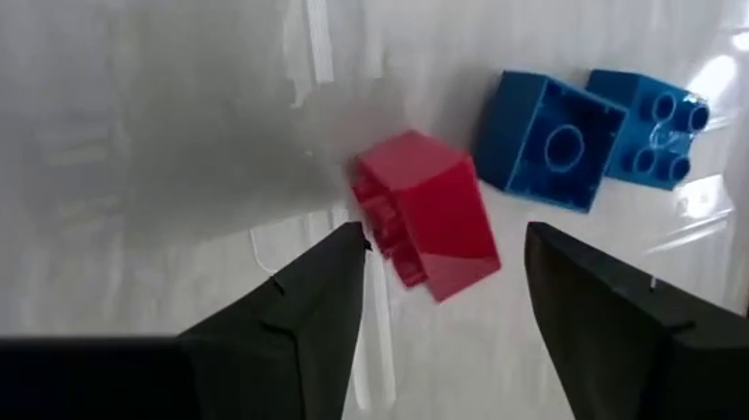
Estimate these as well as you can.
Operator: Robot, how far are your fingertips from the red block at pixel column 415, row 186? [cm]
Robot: 1.9 cm
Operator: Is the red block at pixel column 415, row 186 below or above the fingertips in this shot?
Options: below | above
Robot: above
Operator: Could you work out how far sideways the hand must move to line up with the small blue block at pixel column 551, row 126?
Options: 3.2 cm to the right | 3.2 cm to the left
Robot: 3.2 cm to the right
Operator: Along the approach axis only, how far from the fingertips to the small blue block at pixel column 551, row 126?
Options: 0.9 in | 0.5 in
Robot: 0.9 in
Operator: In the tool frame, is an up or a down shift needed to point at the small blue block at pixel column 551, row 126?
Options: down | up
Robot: up
